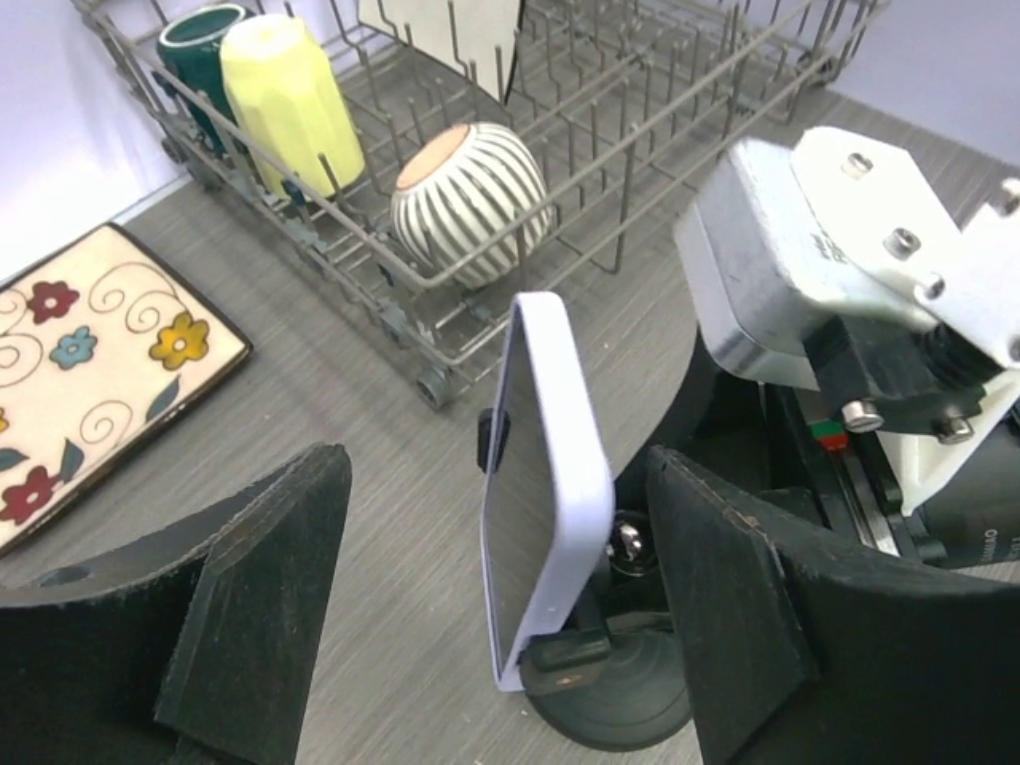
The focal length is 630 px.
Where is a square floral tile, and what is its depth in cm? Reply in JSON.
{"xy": [112, 343], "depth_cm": 47.5}
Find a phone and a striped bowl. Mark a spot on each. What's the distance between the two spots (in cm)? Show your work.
Phone: pixel (547, 506), depth ~ 13.4 cm
Striped bowl: pixel (472, 179), depth ~ 36.3 cm
Difference across the image ~ 14.9 cm
Depth difference = 36.3 - 13.4 = 22.9 cm
Straight-line distance = sqrt(difference across the image**2 + depth difference**2) = sqrt(14.9**2 + 22.9**2) = 27.3 cm
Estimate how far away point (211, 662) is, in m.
0.078
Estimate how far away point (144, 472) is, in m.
0.429
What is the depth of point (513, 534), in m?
0.187
